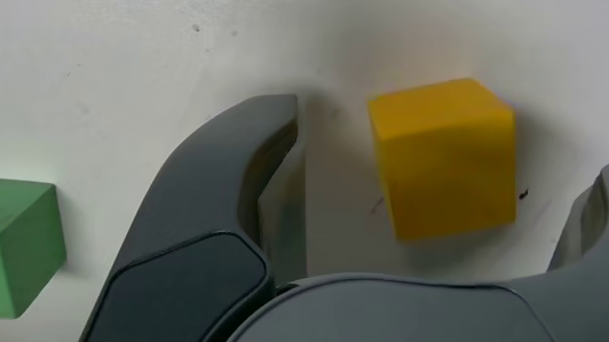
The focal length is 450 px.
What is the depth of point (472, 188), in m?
0.134
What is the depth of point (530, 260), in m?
0.193
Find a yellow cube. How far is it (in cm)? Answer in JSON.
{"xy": [445, 159], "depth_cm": 13.1}
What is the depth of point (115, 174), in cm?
18.5
